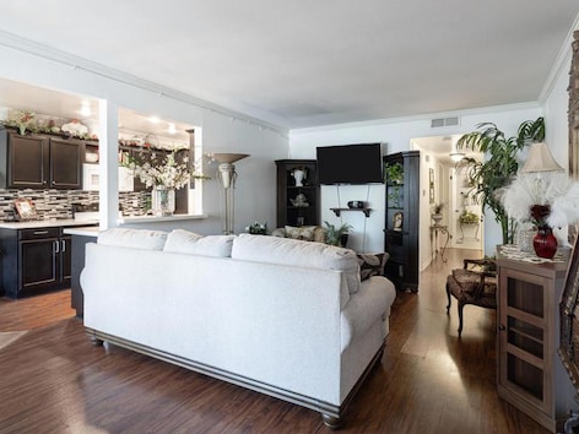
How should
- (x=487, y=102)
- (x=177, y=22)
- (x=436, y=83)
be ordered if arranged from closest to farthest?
(x=177, y=22), (x=436, y=83), (x=487, y=102)

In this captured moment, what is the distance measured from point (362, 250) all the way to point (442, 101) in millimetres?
2726

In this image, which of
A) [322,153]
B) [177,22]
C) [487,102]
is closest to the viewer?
[177,22]

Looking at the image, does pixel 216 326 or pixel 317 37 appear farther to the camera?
pixel 317 37

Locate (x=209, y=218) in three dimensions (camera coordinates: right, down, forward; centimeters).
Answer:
(-113, 2, 484)

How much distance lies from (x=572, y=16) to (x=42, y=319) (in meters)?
5.46

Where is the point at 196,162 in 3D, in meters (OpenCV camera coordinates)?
(-1.24, -0.74, 4.62)

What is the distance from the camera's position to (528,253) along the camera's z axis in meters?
2.31

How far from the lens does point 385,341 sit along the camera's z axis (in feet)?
9.31

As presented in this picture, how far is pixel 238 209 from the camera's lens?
5.39m

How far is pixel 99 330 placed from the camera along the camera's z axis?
2945 millimetres

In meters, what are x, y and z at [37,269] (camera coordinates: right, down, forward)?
(-3.27, 0.67, 4.53)

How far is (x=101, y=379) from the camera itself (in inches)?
96.0

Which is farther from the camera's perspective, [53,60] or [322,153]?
[322,153]

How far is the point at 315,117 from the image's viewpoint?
18.5 feet

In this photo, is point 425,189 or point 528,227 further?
point 425,189

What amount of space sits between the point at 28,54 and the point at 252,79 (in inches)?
81.7

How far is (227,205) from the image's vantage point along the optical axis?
5.16m

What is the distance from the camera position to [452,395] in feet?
7.35

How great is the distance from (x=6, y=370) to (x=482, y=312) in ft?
14.4

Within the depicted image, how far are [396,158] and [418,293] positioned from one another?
1.98 metres

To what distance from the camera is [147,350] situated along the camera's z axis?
105 inches

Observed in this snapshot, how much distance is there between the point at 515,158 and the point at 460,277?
259 centimetres
